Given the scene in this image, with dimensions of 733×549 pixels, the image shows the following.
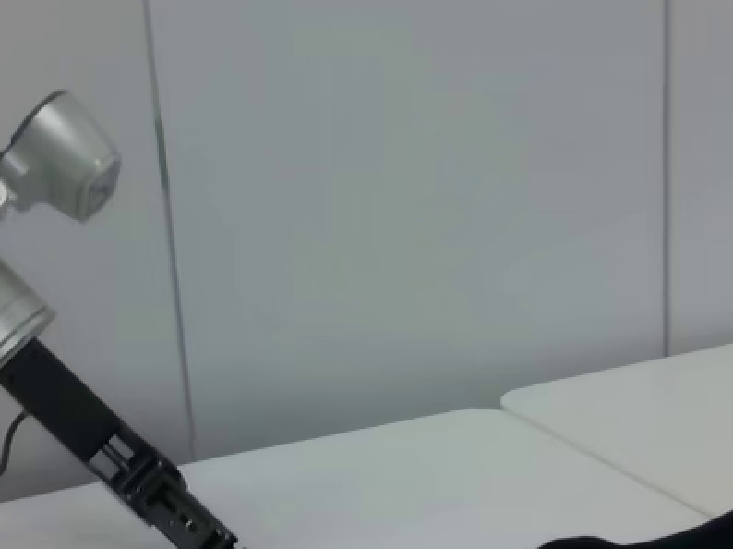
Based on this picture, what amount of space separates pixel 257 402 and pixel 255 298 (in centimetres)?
8.0

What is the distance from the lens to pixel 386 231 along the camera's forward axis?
841 mm

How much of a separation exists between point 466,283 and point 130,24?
0.32 meters

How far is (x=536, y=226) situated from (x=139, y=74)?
0.33m

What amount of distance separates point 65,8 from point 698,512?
498 mm

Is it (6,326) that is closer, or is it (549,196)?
(6,326)

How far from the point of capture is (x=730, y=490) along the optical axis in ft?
2.18

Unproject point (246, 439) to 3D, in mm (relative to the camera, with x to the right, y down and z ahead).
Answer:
(-91, 124, 842)

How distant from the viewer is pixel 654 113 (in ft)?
2.93

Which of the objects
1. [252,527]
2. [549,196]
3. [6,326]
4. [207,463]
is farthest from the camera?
[549,196]

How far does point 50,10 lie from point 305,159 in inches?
8.00

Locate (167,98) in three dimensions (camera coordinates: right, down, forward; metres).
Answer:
(-0.137, -0.121, 0.764)

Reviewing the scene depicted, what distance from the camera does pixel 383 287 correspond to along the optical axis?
85.1cm

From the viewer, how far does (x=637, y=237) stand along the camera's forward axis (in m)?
0.92

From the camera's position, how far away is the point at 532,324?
2.957ft

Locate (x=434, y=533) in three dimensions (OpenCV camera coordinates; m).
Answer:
(0.038, 0.144, 0.630)

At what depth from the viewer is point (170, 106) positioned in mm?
766

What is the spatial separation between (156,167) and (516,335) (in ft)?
1.04

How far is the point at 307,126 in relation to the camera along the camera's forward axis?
80.1cm

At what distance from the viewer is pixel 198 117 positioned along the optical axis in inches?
30.47

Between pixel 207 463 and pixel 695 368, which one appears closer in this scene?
pixel 207 463

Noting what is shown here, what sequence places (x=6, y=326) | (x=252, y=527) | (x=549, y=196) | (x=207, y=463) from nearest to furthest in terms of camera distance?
(x=6, y=326) → (x=252, y=527) → (x=207, y=463) → (x=549, y=196)
